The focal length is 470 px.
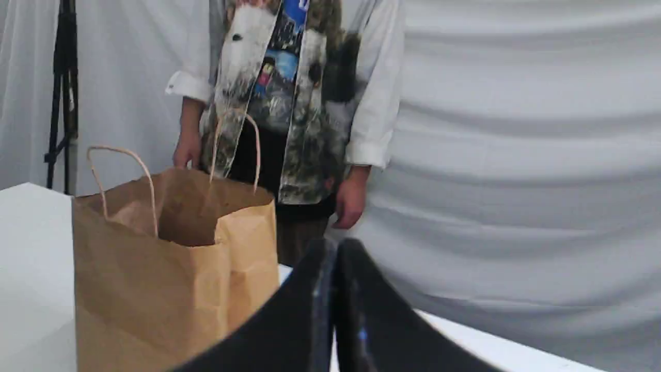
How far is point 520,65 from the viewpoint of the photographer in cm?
80.4

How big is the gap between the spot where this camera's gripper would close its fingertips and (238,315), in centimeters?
37.2

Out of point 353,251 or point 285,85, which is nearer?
point 353,251

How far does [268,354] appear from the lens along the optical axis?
64 millimetres

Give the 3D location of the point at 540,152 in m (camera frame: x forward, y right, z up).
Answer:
(0.840, 0.365, 0.013)

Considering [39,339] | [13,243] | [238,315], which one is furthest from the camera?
[13,243]

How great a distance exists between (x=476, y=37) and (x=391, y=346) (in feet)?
2.666

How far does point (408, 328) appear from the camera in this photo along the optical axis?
2.92 inches

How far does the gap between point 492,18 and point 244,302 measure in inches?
24.02

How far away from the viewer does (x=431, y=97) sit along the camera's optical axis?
0.860 metres

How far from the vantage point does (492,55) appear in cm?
81.1

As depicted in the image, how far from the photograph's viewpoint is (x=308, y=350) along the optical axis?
66 millimetres

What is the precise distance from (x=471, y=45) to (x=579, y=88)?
0.630ft

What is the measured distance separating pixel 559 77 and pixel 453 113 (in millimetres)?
182

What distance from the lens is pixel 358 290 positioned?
0.088 meters

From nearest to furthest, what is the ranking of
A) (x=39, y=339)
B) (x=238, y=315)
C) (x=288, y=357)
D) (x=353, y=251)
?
(x=288, y=357), (x=353, y=251), (x=238, y=315), (x=39, y=339)

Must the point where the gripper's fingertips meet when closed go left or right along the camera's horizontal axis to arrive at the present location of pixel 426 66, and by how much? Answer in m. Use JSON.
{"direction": "right", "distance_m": 0.165}

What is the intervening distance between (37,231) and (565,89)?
1.055m

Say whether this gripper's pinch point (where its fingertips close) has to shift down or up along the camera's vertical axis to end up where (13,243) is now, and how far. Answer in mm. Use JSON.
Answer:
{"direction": "down", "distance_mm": 136}

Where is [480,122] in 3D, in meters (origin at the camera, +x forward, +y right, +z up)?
(0.851, 0.263, 0.068)

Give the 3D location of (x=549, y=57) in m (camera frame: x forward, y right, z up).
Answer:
(0.788, 0.357, 0.170)

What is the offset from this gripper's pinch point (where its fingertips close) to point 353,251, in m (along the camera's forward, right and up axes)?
(-0.012, 0.004, 0.008)

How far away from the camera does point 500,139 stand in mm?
851

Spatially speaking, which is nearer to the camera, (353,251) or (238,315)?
(353,251)

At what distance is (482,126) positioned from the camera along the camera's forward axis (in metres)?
0.853

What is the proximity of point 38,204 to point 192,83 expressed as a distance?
510 millimetres

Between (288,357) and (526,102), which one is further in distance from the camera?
(526,102)
